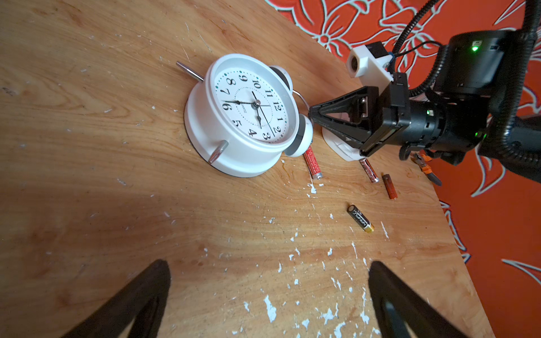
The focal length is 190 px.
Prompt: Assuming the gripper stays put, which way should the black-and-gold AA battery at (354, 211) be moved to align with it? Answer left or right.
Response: Left.

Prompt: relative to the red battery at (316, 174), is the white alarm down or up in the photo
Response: Up.

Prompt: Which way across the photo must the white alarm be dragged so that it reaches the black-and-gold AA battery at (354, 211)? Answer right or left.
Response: Right.

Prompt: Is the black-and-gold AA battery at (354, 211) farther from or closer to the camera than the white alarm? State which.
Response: Farther.

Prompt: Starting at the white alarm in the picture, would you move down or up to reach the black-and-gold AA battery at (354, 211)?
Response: Down.

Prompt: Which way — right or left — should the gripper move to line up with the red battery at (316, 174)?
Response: Right.

